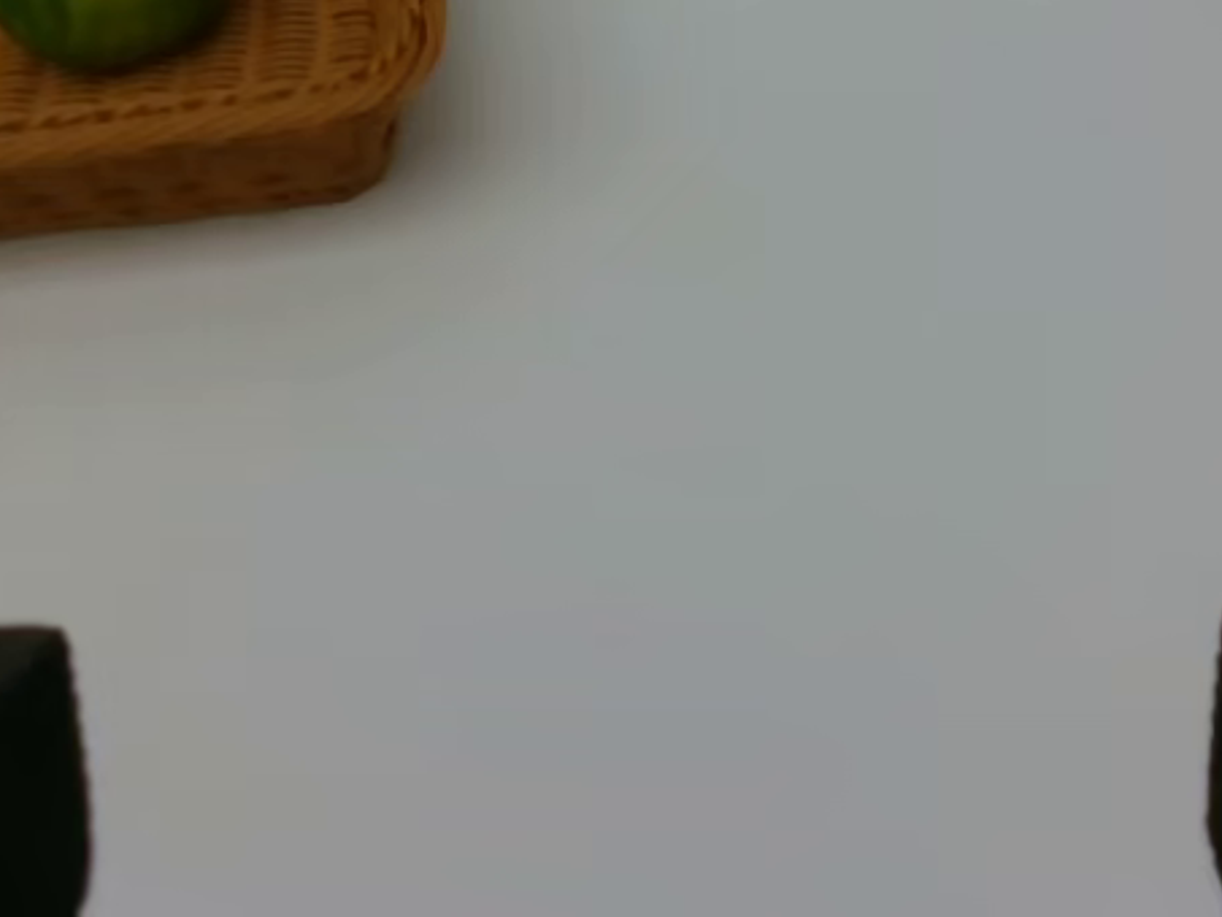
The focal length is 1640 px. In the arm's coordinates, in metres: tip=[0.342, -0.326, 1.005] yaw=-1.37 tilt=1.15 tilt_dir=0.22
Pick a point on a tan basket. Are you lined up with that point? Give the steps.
Tan basket: pixel (269, 133)
Where the gripper would land, going straight down: below the picture
Offset right in the picture ≈ -0.095 m
Offset up in the picture ≈ 0.302 m
Picture right, in the arm's axes = (cos(yaw), sin(yaw)) = (cos(-1.37), sin(-1.37)) = (0.199, -0.980)
Picture up, in the arm's axes = (-sin(yaw), cos(yaw)) = (0.980, 0.199)
Move = offset right * picture right + offset up * picture up = -0.095 * (0.199, -0.980) + 0.302 * (0.980, 0.199) = (0.277, 0.153) m
Target = tip + move = (0.342, -0.326) + (0.277, 0.153) = (0.619, -0.173) m
Distance to move = sqrt(0.277^2 + 0.153^2) = 0.316 m
Lined up (within 0.02 m)? 0.316 >= 0.02, so no
